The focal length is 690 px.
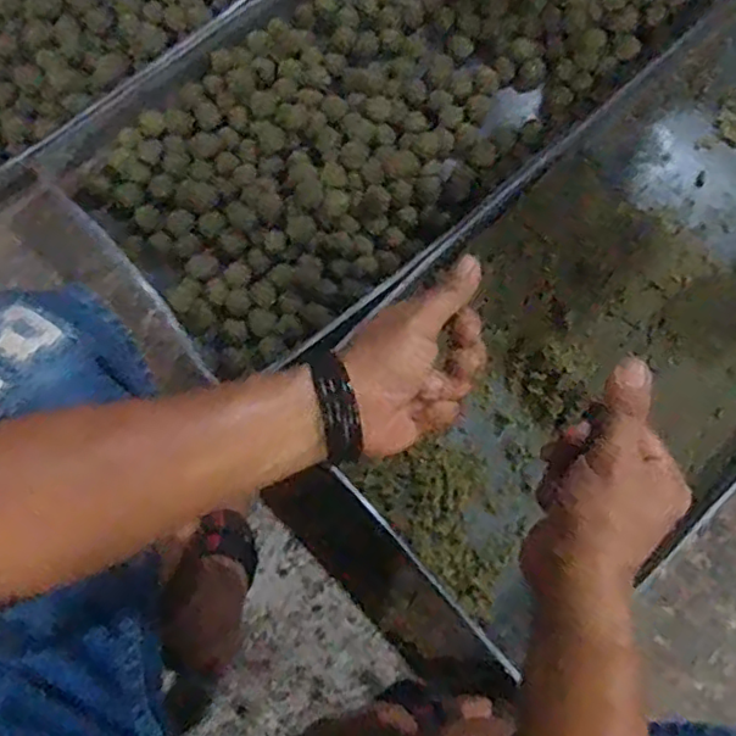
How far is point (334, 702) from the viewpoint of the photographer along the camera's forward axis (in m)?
0.695

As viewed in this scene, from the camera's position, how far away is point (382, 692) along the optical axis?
2.271ft

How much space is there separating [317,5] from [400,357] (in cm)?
63.2

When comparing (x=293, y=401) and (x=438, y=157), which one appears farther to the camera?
(x=438, y=157)

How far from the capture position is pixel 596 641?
32.3cm

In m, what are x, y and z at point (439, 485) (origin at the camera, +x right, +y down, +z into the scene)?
(0.074, 0.120, 0.722)

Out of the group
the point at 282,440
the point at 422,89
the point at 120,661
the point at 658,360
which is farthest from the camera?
the point at 422,89

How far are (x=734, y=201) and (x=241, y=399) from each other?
71.4 cm

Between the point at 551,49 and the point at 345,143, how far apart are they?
286 millimetres

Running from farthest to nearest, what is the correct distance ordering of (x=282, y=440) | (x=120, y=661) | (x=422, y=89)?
(x=422, y=89)
(x=120, y=661)
(x=282, y=440)

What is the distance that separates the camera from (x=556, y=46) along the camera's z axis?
2.684ft

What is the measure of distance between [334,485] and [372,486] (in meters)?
0.093

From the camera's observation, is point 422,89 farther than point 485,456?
Yes

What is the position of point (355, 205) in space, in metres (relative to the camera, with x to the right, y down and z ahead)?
(-0.014, -0.182, 0.757)

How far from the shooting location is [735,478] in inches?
26.80

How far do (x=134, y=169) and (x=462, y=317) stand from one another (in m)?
0.538

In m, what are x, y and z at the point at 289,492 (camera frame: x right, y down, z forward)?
(-0.090, 0.141, 0.801)

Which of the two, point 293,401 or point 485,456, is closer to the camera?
point 293,401

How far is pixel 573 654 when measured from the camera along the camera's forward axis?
32.8 cm

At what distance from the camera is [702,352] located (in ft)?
2.409

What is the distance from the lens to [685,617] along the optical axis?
72.6 centimetres

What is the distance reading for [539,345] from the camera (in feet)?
2.430

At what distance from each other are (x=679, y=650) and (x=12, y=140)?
2.947ft
